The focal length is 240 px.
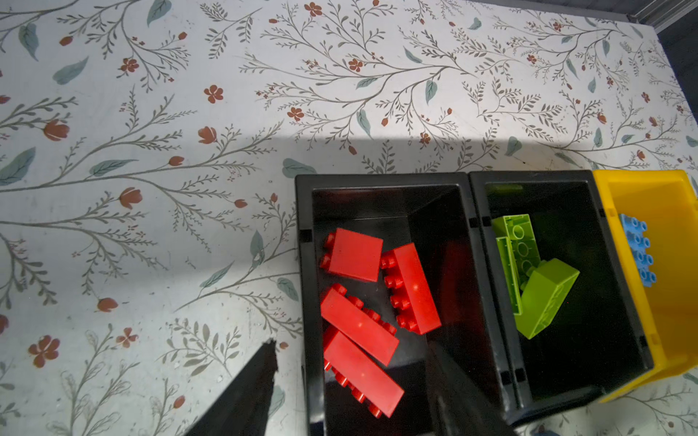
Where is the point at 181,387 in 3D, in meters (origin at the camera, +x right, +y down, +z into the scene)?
(-0.117, 0.112, 0.172)

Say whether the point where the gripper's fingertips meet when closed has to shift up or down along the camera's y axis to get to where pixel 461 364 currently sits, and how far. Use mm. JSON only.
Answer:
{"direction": "down", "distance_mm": 48}

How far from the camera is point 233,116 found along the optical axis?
0.224 meters

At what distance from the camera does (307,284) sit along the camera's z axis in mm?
131

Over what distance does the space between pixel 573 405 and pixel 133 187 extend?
388 millimetres

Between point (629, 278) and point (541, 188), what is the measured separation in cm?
8.6

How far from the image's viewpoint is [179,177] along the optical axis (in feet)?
0.661

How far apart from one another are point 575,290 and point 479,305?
123mm

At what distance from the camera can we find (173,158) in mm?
204

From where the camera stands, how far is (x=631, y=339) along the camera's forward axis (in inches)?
6.89

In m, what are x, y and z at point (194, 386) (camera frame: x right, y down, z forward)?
(-0.109, 0.112, 0.174)

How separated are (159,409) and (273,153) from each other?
0.196 meters

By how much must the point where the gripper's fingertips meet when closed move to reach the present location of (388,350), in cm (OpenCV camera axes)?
(2.8, 3.9, 8.1)

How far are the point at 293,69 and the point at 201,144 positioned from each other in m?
0.114

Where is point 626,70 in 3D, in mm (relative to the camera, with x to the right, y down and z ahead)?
(431, -214, 379)

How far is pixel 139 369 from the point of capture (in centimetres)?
16.9

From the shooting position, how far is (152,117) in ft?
0.679

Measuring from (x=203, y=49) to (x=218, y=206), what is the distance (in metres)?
0.145

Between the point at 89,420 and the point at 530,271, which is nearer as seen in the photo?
the point at 89,420

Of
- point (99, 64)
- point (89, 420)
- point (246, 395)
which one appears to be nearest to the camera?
point (246, 395)

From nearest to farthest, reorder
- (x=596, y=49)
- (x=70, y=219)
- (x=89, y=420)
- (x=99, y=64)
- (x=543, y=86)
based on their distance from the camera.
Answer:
(x=89, y=420), (x=70, y=219), (x=99, y=64), (x=543, y=86), (x=596, y=49)

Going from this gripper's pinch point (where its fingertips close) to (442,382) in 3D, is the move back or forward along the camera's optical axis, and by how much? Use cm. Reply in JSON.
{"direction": "back", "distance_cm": 1.7}

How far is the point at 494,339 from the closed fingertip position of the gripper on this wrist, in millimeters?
107

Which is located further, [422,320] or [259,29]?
[259,29]

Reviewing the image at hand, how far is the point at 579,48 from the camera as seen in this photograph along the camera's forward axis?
1.199 ft

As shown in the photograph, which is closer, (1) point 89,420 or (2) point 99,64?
(1) point 89,420

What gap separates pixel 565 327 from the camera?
0.717ft
